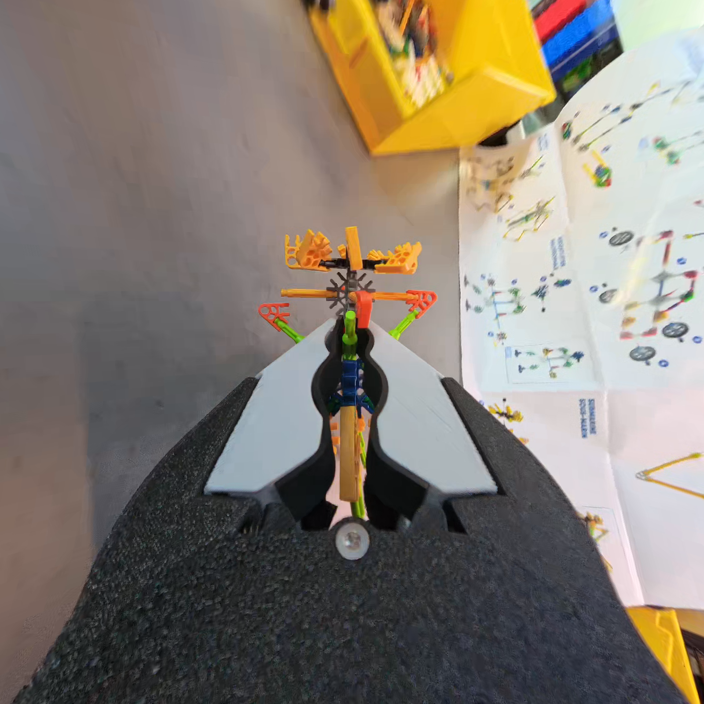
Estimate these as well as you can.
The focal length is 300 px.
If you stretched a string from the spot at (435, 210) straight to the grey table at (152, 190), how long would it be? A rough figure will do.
11 inches
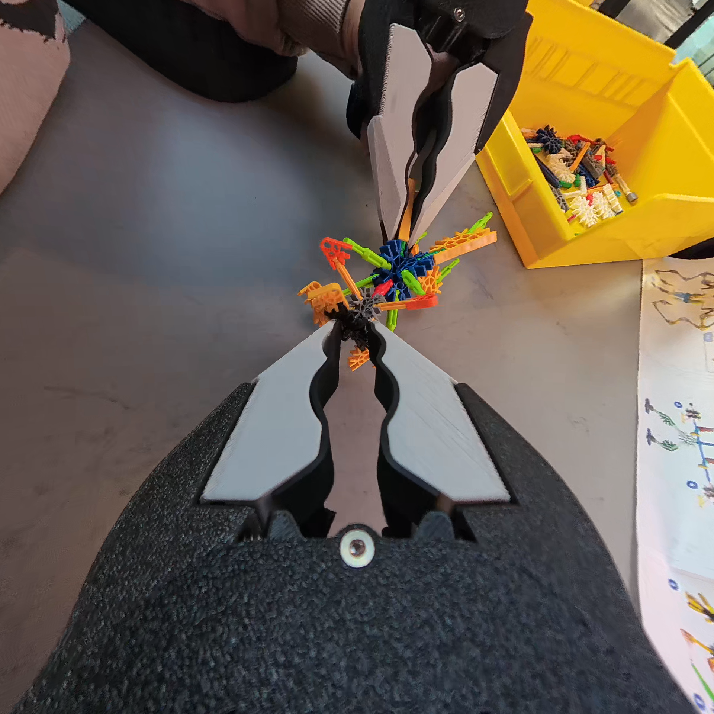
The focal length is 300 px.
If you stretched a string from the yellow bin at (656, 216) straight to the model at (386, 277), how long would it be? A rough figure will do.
9 inches
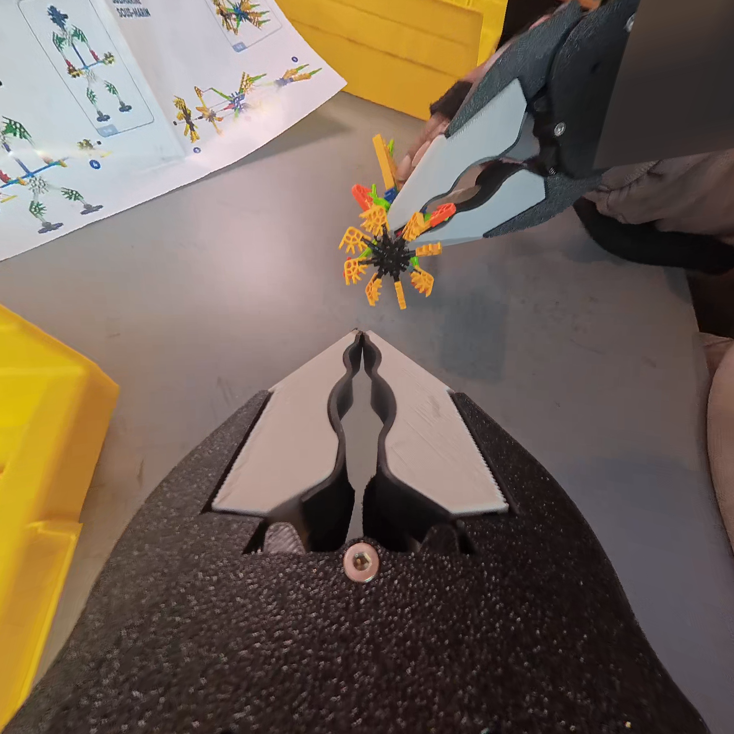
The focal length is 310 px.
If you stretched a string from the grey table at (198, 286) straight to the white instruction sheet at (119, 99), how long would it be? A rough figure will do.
7 inches
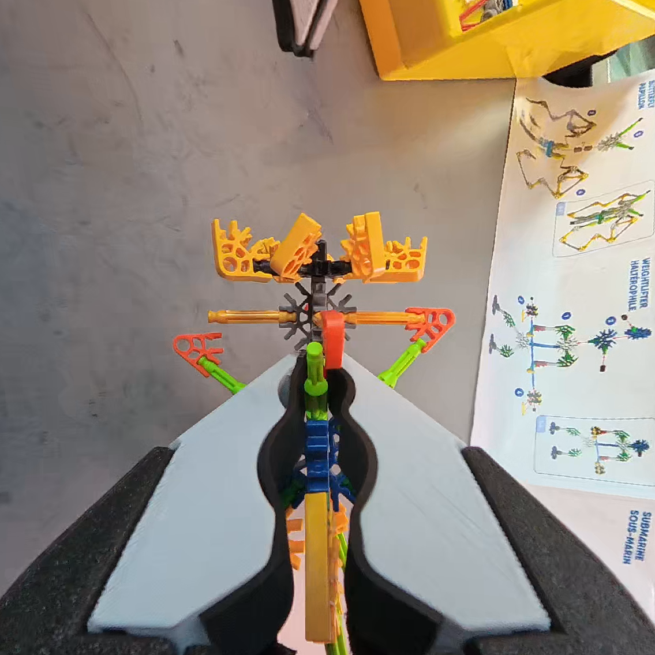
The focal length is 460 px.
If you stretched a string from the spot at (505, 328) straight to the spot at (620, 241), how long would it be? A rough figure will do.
4 inches
